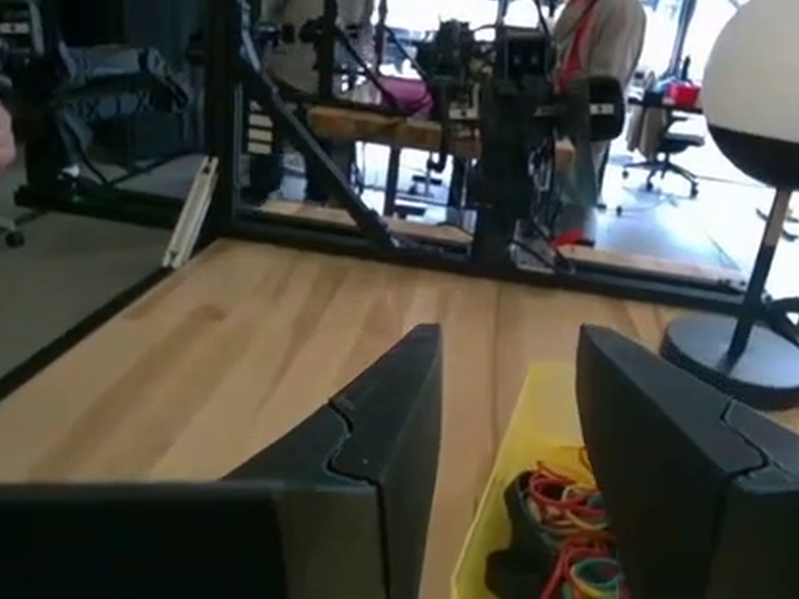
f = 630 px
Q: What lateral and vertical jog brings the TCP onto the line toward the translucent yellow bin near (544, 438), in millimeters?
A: 57 mm to the right and 269 mm down
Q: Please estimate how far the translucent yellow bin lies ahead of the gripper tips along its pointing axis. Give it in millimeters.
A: around 329 mm
